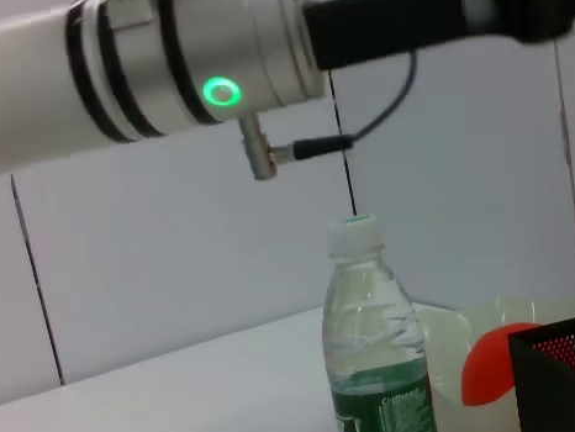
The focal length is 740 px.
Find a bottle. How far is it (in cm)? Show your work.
Location: (373, 335)
Edges: (328, 378), (425, 362)
Apparent span = √((425 - 328)² + (378 - 362)²) = 98 px
Real span ≈ 5.7 cm
Distance = focal length · real span / apparent span = 740 · 5.7 / 98 = 43.0 cm
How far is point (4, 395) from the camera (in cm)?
82.5
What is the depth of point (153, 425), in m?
0.668
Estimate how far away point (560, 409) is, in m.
0.351
